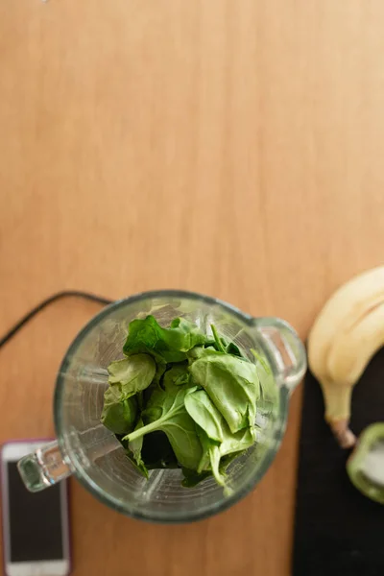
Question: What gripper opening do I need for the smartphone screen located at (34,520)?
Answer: 5.0 centimeters

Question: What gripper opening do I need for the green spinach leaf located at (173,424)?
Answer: 4.8 centimeters

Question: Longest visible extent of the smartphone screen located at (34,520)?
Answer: 9.8 centimeters

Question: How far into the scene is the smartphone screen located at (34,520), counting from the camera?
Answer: 88.4 centimeters

